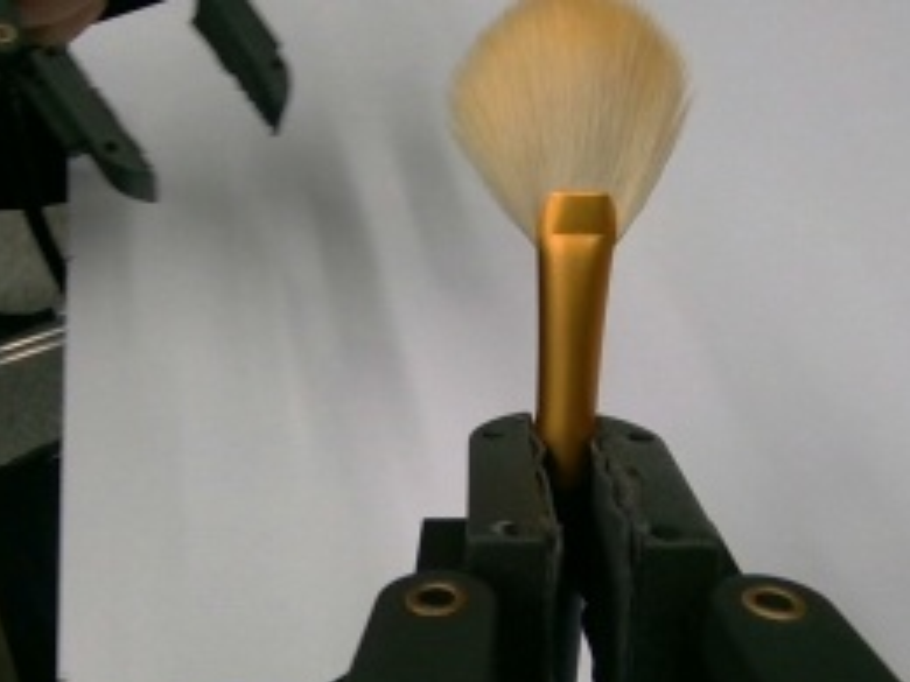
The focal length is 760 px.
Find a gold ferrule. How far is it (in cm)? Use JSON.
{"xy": [579, 218], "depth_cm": 8.6}
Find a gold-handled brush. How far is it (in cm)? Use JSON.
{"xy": [568, 85], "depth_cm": 8.8}
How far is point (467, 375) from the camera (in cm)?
27.8
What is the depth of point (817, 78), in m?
0.33
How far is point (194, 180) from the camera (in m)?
0.37
